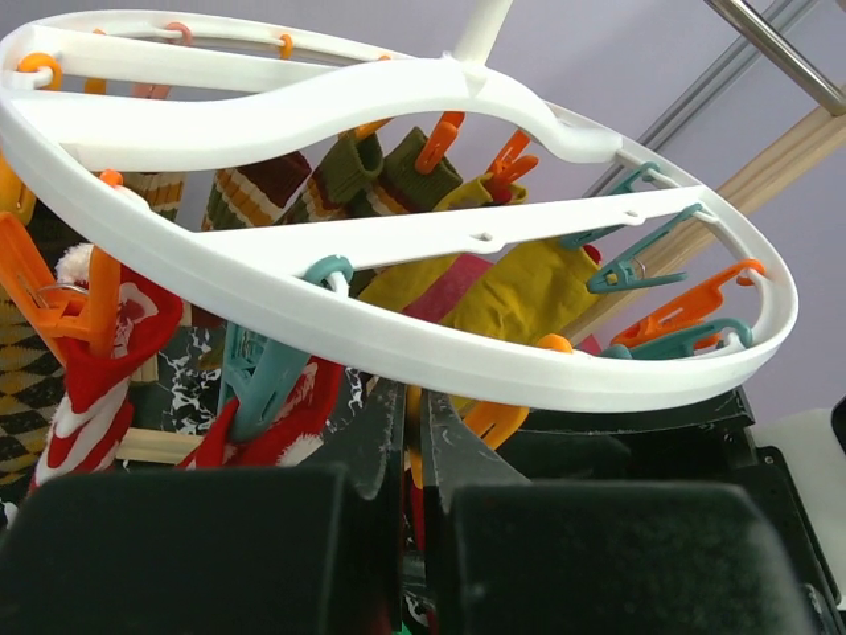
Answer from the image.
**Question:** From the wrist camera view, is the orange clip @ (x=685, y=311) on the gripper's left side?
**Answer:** no

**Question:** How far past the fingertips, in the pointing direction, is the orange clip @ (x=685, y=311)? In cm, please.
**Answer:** 7.3 cm.

